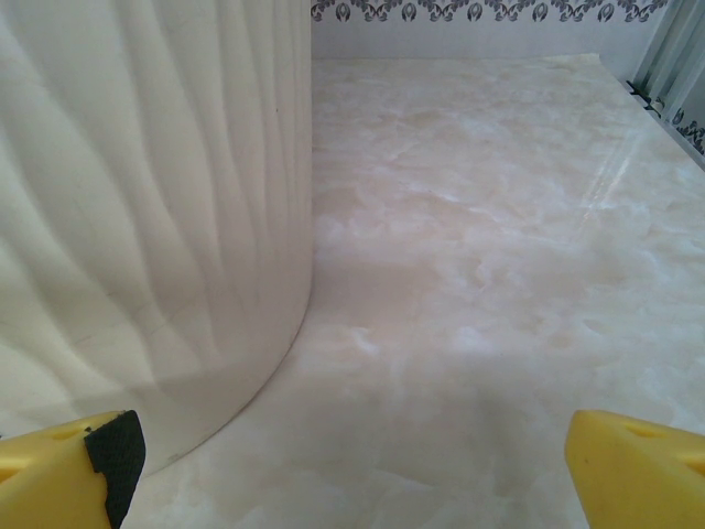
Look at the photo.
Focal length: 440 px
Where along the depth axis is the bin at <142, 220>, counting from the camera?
9.4 cm

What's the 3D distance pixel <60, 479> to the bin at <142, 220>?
5.1 cm

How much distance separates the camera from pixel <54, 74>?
6.8 cm

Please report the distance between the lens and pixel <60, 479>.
6.9 cm

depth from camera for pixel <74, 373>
10.7 cm

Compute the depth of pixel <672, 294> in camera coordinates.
22.1 cm

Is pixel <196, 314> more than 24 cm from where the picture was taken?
No

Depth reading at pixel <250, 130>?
10.8 cm

